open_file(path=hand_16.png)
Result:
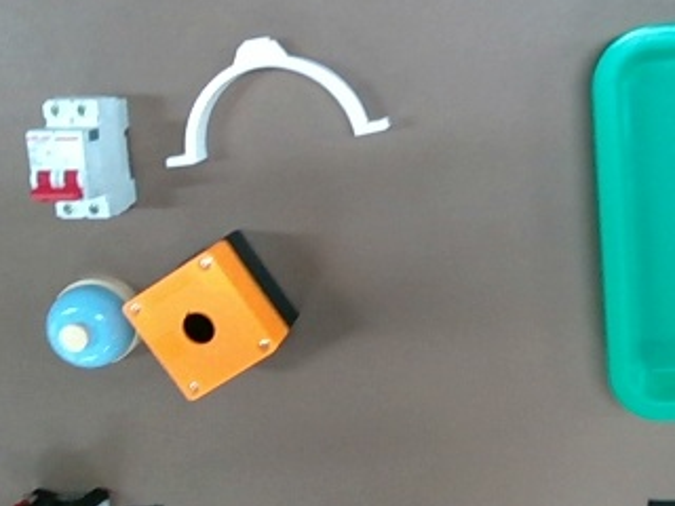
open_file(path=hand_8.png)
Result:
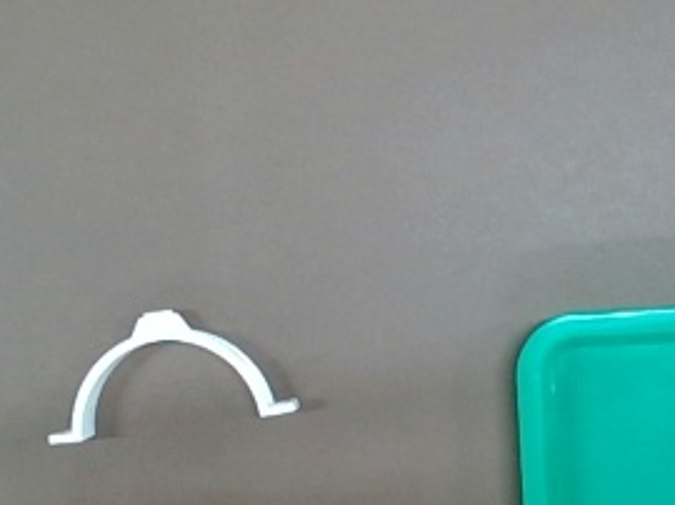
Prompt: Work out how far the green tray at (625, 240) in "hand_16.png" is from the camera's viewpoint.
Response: About 20 inches.

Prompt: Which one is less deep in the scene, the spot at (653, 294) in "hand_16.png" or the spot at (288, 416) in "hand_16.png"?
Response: The spot at (653, 294) in "hand_16.png", by the look of it.

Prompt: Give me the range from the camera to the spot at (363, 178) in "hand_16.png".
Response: About 22 inches.

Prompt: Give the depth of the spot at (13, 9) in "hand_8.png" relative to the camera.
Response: It's about 25 inches away.

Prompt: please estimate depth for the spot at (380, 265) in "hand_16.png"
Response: It's about 23 inches away.

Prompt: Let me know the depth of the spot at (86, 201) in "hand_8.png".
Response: Roughly 25 inches from the viewpoint.

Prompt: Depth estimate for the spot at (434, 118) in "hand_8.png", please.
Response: I'd say 23 inches.

